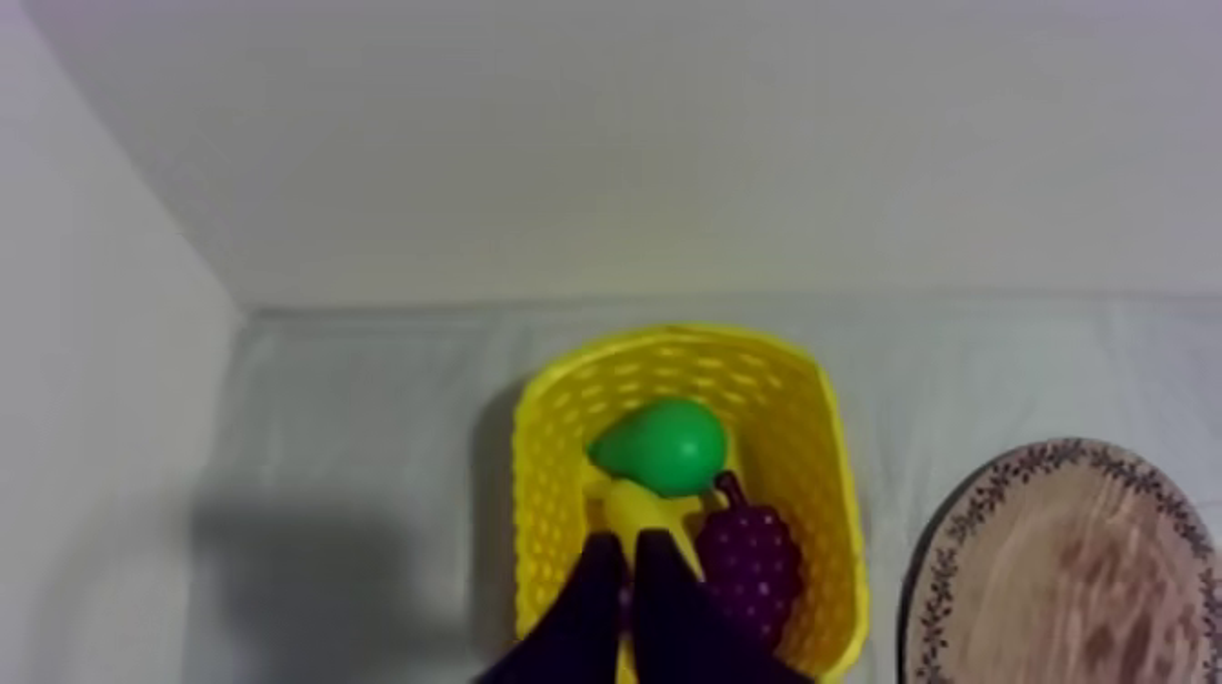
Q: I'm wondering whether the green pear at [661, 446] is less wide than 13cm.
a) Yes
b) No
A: a) Yes
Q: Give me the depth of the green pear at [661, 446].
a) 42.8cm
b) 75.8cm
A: a) 42.8cm
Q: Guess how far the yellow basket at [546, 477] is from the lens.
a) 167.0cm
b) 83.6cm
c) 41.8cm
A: c) 41.8cm
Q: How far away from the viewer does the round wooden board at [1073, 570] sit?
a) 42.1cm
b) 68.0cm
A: a) 42.1cm
